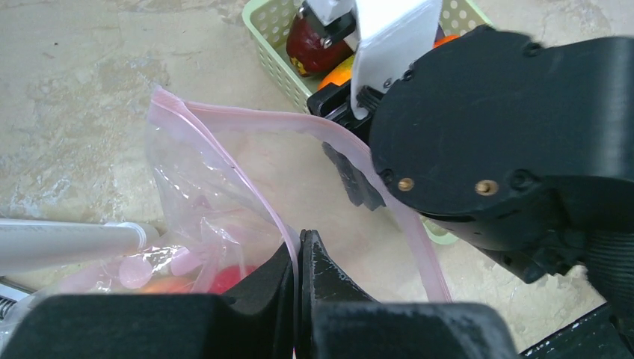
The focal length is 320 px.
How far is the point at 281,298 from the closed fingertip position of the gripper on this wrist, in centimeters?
7.1

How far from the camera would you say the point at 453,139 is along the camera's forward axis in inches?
3.46

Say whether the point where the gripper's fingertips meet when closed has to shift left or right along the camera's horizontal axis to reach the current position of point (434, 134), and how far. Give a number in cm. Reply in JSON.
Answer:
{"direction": "right", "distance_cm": 4.0}

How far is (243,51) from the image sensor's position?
38.2cm

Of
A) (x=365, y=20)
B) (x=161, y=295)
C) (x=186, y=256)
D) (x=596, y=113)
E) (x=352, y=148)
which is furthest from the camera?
(x=186, y=256)

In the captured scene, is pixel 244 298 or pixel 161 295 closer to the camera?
pixel 161 295

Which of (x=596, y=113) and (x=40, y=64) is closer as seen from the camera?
(x=596, y=113)

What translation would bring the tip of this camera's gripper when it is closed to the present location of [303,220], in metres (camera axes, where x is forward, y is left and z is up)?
(0.209, 0.013, -0.018)

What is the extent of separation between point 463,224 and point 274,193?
0.919 feet

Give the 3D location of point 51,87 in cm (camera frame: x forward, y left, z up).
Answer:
(34.5, 29.4, 10.3)

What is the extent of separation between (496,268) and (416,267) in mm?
101

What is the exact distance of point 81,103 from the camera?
34.6 centimetres

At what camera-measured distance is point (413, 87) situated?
10.1 centimetres

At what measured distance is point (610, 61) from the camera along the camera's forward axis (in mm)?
72

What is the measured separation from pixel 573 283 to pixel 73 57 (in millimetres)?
640

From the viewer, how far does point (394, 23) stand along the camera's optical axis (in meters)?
0.146

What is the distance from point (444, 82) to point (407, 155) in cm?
2.4

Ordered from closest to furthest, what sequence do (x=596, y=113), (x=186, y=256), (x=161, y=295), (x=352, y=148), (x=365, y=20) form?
(x=161, y=295), (x=596, y=113), (x=365, y=20), (x=352, y=148), (x=186, y=256)

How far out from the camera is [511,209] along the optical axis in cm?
8.4

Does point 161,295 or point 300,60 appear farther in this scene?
point 300,60

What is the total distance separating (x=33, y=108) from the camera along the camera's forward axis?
1.112ft

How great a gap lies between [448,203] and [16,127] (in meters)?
0.437

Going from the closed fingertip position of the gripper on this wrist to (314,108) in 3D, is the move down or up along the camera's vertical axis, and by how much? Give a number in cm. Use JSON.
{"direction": "up", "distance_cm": 6.8}

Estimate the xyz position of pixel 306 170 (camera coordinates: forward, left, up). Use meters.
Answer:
(0.368, 0.018, 0.013)

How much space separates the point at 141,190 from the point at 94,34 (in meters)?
0.191

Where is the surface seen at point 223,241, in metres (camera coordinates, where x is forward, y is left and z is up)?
(0.340, 0.104, -0.062)

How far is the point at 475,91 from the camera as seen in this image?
8.8 centimetres
